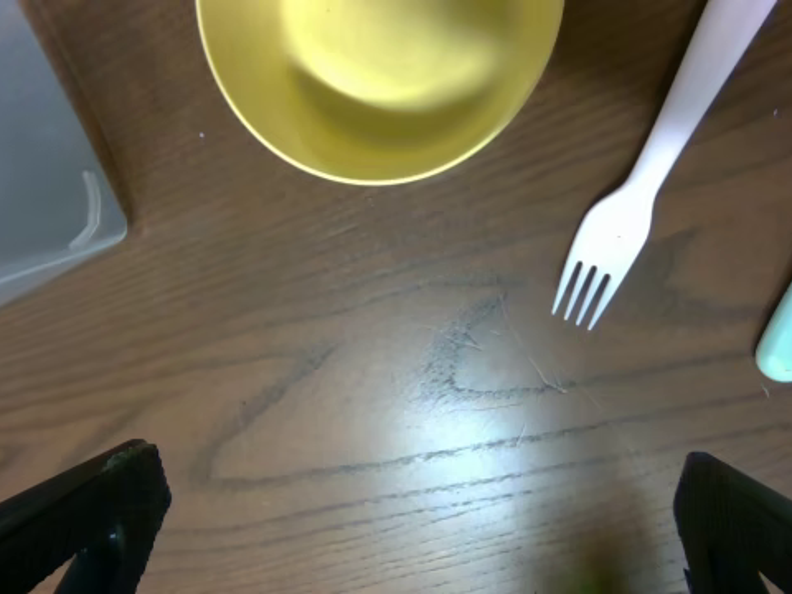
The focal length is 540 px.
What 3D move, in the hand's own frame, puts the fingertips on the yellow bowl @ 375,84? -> 1.6 centimeters left, 5.9 centimeters up, 15.9 centimeters forward
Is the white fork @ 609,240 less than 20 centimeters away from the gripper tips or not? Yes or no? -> yes
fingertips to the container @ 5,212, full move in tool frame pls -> 13.1 centimeters left, 2.5 centimeters up, 9.3 centimeters forward
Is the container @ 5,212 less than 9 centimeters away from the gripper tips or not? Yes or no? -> no
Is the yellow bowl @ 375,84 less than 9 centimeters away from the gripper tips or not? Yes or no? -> no
